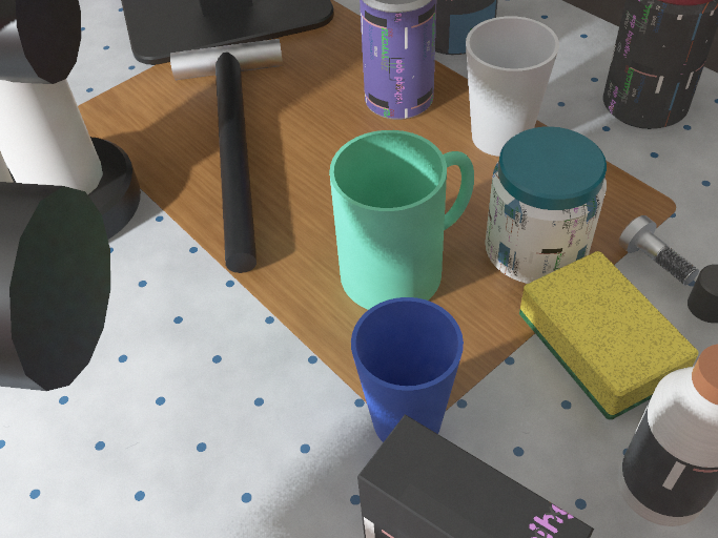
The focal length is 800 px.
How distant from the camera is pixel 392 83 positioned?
717 millimetres

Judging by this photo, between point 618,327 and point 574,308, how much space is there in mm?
32

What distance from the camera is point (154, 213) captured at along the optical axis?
2.270 ft

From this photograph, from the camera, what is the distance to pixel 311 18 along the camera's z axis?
0.850m

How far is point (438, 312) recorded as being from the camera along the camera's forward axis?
492 millimetres

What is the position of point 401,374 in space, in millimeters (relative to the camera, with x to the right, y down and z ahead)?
(29, 73, 547)

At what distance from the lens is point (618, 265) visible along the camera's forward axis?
631 millimetres

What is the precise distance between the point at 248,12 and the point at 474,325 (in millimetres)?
464

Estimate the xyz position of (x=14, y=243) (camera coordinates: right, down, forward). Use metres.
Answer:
(-0.133, -0.010, 0.305)

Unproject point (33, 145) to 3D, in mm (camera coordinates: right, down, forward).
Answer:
(-247, -94, 601)

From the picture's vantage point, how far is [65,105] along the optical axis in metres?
0.604

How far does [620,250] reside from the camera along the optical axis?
25.16 inches

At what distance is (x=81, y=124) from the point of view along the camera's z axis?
631 millimetres

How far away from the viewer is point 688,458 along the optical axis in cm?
43.2
